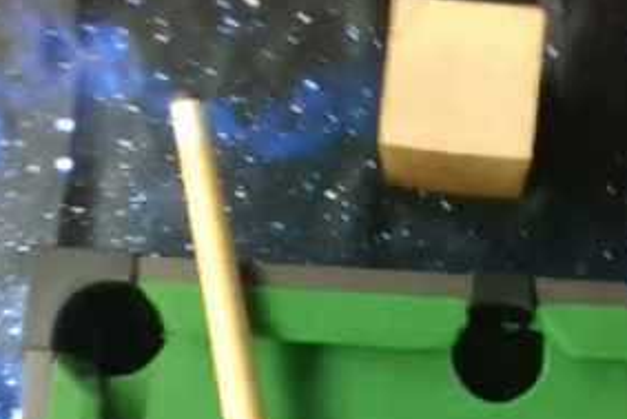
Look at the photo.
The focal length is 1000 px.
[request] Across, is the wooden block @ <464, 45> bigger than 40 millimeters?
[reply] Yes
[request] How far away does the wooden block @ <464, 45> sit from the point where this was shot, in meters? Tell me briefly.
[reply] Along the camera's viewing axis, the wooden block @ <464, 45> is 0.377 meters out.
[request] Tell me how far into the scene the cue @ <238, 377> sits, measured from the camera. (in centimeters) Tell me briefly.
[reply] The cue @ <238, 377> is at a depth of 34.5 centimeters.
